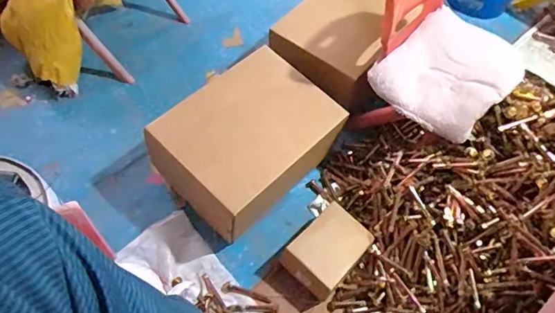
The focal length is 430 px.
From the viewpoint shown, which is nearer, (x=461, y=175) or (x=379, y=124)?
(x=461, y=175)

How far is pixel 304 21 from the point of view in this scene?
121.9 cm

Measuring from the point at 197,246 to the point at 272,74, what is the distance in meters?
0.45

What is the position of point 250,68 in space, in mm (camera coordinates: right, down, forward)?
(-66, -214, 1056)

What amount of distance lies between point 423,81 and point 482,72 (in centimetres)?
14.4

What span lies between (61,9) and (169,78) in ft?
1.12

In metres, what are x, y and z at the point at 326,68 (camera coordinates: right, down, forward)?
(0.130, -0.232, 1.154)

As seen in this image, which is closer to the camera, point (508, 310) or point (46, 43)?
point (508, 310)

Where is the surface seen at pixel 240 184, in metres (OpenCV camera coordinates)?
(-0.078, 0.059, 0.922)

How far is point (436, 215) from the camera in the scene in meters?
0.98

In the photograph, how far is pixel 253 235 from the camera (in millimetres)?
1072

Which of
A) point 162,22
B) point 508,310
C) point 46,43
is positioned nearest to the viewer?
point 508,310

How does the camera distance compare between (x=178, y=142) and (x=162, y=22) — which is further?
(x=162, y=22)

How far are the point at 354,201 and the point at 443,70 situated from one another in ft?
1.26

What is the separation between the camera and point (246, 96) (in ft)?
3.33

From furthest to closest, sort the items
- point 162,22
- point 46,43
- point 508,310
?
1. point 162,22
2. point 46,43
3. point 508,310

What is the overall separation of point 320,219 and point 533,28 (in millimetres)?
1175

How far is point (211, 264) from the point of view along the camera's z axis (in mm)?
1020

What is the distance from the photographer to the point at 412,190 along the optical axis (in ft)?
3.33

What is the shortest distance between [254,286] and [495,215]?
55.6cm

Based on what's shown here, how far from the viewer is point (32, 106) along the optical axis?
1190mm

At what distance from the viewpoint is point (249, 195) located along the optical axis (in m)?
0.91

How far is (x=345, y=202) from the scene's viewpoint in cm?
112.9
